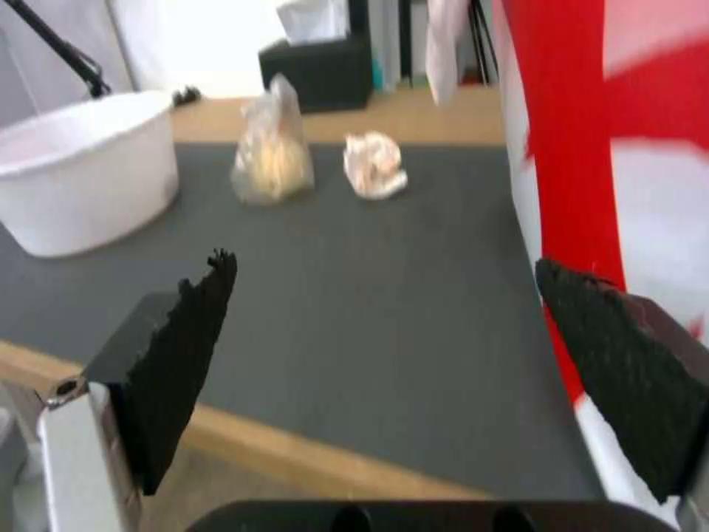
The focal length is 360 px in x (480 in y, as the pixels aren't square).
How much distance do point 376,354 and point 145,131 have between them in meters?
0.344

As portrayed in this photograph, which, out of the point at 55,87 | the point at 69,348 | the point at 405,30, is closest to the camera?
the point at 69,348

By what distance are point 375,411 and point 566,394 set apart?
0.398ft

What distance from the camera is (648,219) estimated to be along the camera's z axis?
133 mm

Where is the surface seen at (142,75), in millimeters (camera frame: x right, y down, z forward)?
(-600, -402, 1014)

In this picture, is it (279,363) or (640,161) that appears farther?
(279,363)

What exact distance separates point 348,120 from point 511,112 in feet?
1.542

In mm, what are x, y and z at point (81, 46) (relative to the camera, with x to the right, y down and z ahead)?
(-742, -444, 973)

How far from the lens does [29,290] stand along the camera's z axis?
0.377 meters

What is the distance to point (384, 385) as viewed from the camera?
0.251 metres

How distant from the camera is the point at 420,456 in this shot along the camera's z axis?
21.4 centimetres

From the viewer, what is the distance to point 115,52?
0.965 meters

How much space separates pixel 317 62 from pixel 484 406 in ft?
1.922

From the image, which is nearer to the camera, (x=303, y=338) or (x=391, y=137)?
(x=303, y=338)

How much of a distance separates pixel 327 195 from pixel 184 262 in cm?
17.4

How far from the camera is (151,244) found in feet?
1.366

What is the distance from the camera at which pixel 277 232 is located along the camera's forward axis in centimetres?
40.4

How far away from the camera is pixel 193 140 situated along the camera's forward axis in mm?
695

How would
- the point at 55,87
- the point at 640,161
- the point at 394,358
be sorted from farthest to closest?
1. the point at 55,87
2. the point at 394,358
3. the point at 640,161

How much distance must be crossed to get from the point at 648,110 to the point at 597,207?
0.115ft

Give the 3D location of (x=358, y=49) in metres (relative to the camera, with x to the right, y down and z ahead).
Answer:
(0.006, -0.292, 0.652)

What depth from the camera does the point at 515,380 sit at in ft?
0.787
